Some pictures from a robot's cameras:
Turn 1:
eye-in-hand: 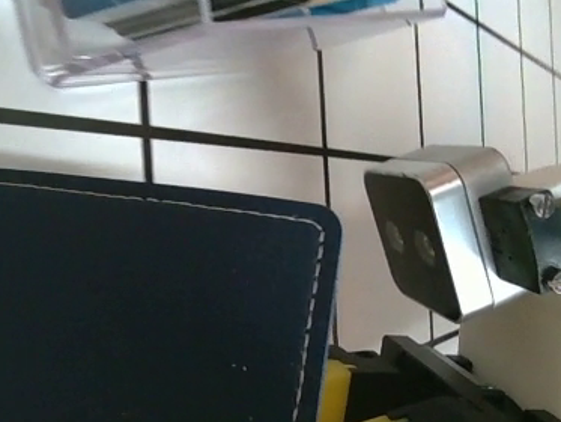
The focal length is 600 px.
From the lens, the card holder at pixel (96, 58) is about 16 cm away.
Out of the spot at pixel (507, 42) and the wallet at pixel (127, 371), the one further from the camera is the spot at pixel (507, 42).
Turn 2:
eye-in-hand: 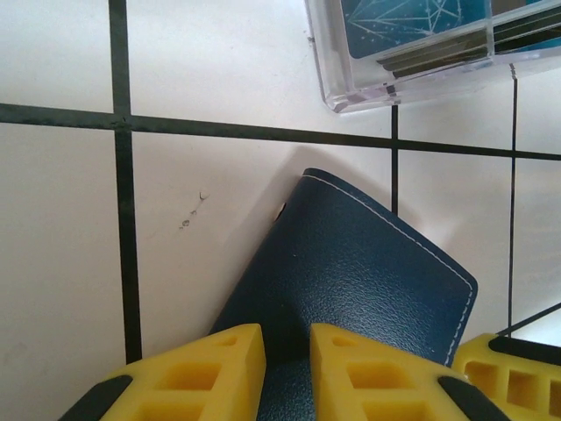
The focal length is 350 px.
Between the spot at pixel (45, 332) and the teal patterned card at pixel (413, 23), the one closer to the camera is the spot at pixel (45, 332).
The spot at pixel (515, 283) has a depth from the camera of 20 cm.
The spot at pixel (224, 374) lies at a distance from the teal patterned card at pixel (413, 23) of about 10 cm.
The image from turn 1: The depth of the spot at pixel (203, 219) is 11 cm.
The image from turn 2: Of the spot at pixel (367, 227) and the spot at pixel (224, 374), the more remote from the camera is the spot at pixel (367, 227).
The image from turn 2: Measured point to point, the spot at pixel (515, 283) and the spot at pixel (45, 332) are 23 cm apart.
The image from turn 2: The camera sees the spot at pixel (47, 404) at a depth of 8 cm.
